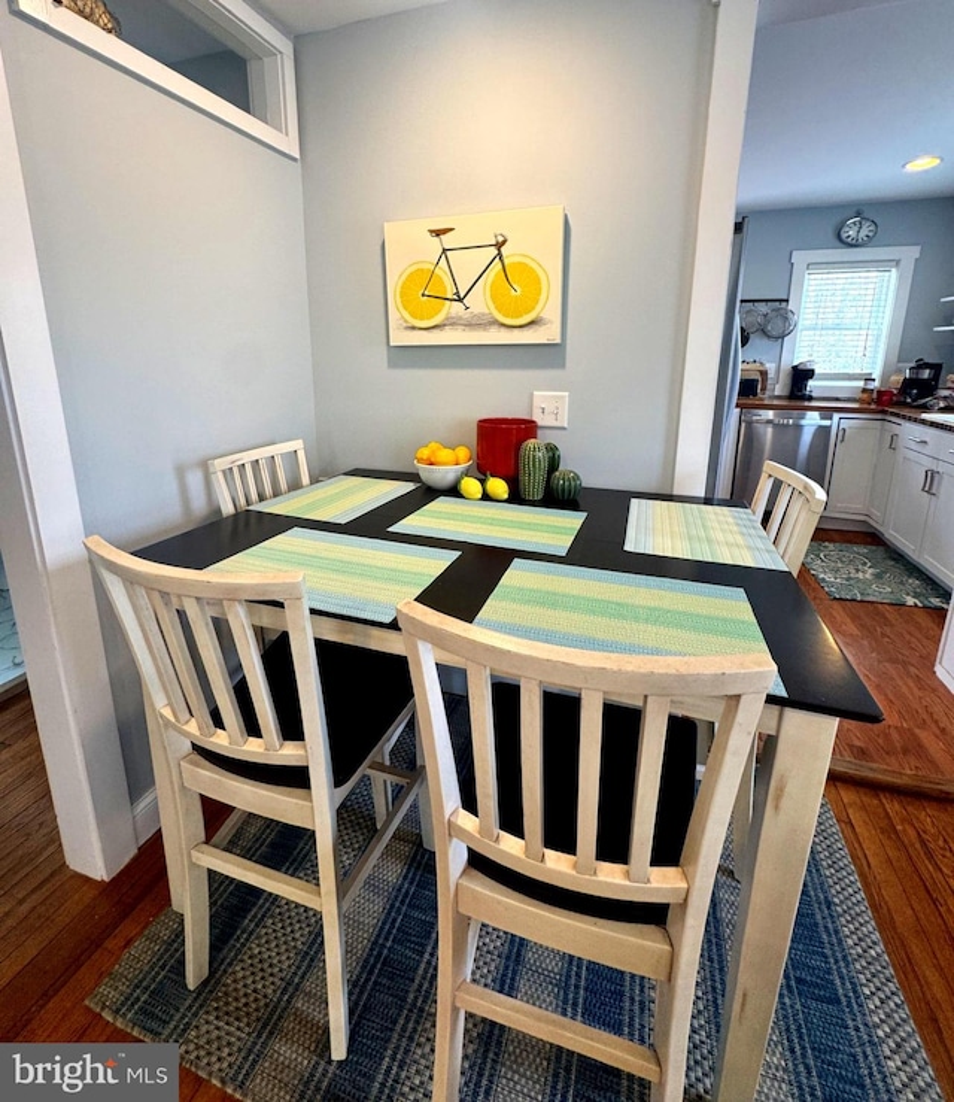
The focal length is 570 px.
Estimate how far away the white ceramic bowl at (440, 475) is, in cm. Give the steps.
Edge pixels: (416, 467), (469, 468)
Real span ≈ 16.6 cm
Apparent span = sqrt((469 - 416)^2 + (468 - 467)^2) = 53 px
Distance = focal length * real span / apparent span = 570 * 16.6 / 53 = 178.5 cm
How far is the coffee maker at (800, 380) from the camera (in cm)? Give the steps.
Edge pixels: (804, 361), (800, 399)
Real span ≈ 33.4 cm
Apparent span = sqrt((804 - 800)^2 + (399 - 361)^2) = 38 px
Distance = focal length * real span / apparent span = 570 * 33.4 / 38 = 501.0 cm
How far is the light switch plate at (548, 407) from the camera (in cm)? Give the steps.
Edge pixels: (550, 391), (550, 428)
Real span ≈ 12.3 cm
Apparent span = 428 - 391 = 37 px
Distance = focal length * real span / apparent span = 570 * 12.3 / 37 = 189.5 cm
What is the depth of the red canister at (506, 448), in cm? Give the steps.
Edge pixels: (508, 417), (508, 482)
Real span ≈ 20.7 cm
Apparent span = 482 - 417 = 65 px
Distance = focal length * real span / apparent span = 570 * 20.7 / 65 = 181.5 cm
